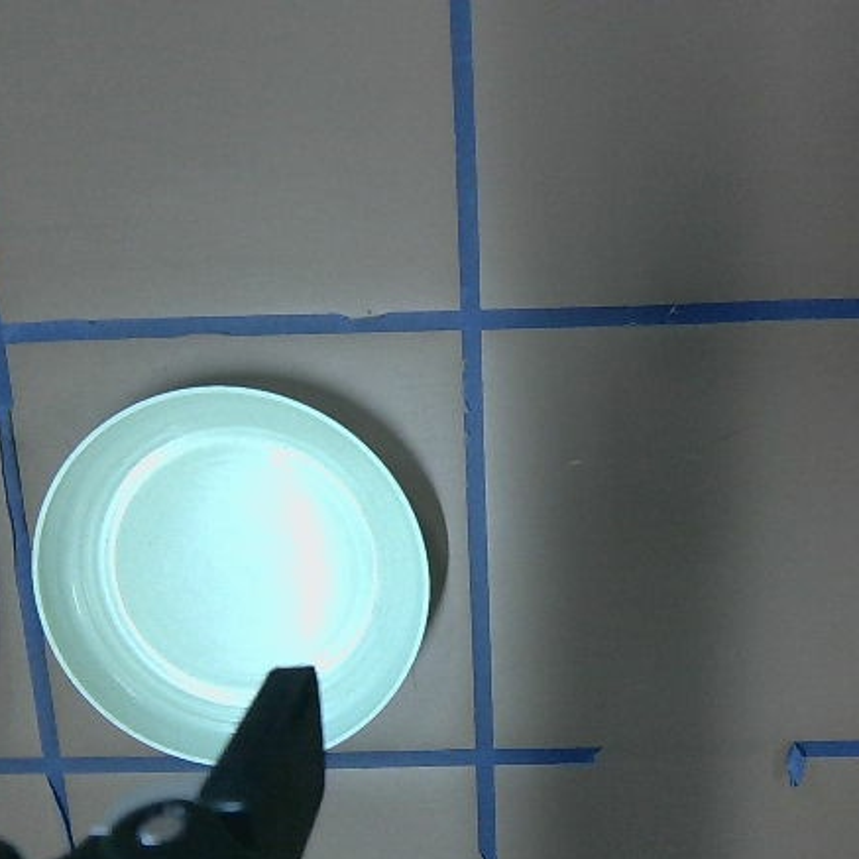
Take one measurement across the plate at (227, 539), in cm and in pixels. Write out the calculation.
Physical span ≈ 19.5 cm
Opposite edges: (37, 596), (422, 545)
Span in the image = √((422 − 37)² + (596 − 545)²) = 388 px
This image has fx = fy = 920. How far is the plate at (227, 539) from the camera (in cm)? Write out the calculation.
Distance from the camera = focal length × physical span / span in the image = 920 × 19.5 / 388 = 46.2 cm
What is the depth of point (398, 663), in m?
0.47
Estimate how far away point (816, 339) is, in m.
0.45
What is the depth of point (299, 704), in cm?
13.2
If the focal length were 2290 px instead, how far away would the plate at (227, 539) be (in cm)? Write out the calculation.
Distance from the camera = focal length × physical span / span in the image = 2290 × 19.5 / 388 = 115.1 cm
